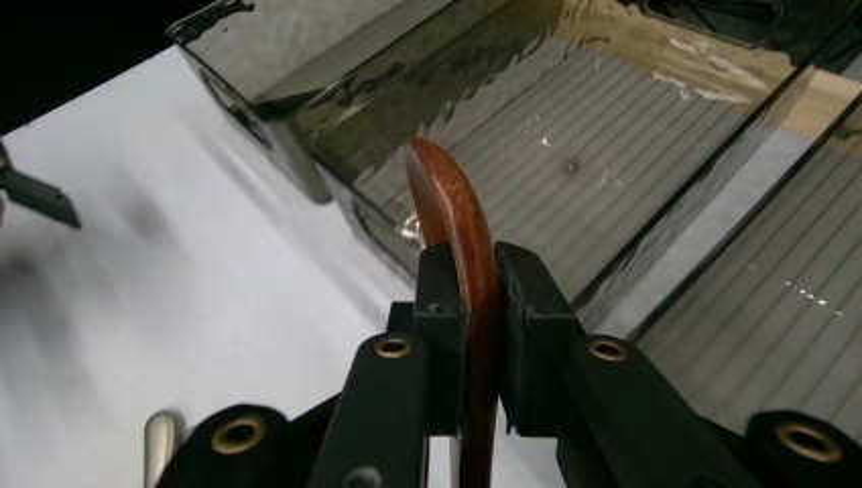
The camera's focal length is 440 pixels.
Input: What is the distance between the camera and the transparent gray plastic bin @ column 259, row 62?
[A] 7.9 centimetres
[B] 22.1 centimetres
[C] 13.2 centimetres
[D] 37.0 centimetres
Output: [D] 37.0 centimetres
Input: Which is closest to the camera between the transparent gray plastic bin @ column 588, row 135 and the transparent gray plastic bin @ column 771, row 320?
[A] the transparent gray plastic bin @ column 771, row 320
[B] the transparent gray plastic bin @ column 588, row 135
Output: [A] the transparent gray plastic bin @ column 771, row 320
